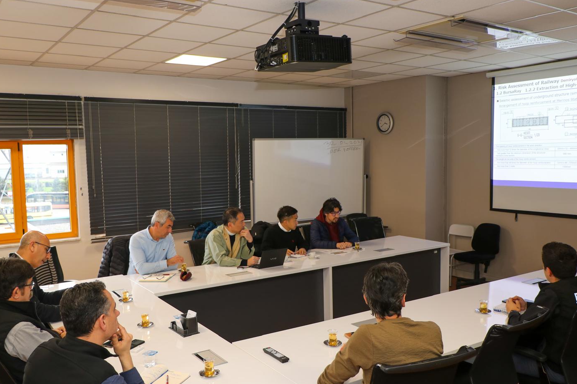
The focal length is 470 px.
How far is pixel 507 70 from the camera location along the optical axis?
5.96 metres

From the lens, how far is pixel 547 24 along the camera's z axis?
394cm

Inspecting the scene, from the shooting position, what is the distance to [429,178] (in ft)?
21.8

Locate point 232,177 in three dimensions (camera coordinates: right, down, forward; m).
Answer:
(-0.79, -0.21, 6.61)

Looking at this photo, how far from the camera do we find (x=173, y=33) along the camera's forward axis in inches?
154

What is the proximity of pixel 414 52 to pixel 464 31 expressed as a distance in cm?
99

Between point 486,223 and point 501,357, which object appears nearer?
point 501,357

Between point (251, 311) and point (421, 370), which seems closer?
point (421, 370)

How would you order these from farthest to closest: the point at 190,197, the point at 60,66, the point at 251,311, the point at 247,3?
the point at 190,197 > the point at 60,66 > the point at 251,311 > the point at 247,3

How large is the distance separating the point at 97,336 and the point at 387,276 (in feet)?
3.99

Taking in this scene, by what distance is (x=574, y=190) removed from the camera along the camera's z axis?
554cm

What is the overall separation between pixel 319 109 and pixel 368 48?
274 cm

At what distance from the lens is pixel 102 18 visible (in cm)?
343

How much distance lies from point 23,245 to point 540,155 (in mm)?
5590

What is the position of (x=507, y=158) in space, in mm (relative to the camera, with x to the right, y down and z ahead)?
(2812, -424, 6136)

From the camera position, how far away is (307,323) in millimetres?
4344

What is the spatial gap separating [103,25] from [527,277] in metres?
3.99

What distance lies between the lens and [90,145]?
218 inches

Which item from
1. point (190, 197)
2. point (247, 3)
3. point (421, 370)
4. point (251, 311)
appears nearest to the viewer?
point (421, 370)

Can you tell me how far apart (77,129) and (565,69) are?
565cm

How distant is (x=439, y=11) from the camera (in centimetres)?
353

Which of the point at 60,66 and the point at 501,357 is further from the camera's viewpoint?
the point at 60,66

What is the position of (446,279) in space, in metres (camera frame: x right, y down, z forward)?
(1.77, 0.98, 5.32)
